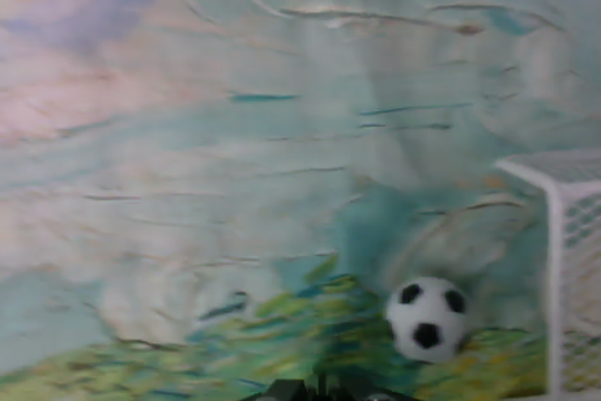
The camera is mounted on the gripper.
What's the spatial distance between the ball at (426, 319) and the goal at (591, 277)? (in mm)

81

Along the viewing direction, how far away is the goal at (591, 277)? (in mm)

252

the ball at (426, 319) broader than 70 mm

no

